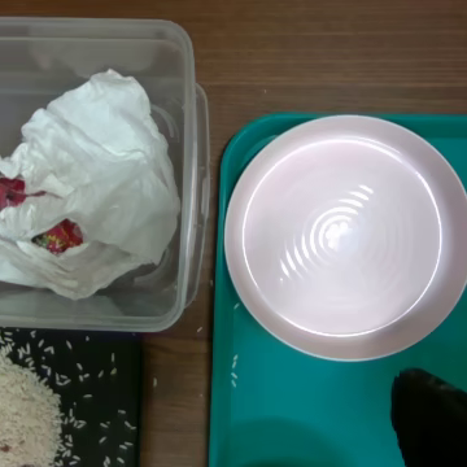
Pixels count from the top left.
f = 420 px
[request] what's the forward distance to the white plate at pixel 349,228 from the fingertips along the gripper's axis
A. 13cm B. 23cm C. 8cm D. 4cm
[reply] B
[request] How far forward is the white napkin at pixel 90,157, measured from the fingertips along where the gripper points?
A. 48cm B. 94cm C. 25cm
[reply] C
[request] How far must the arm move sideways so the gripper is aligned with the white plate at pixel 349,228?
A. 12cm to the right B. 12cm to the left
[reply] A
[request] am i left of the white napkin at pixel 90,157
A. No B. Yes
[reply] A
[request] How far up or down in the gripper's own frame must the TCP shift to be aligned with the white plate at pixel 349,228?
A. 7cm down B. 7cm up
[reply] A
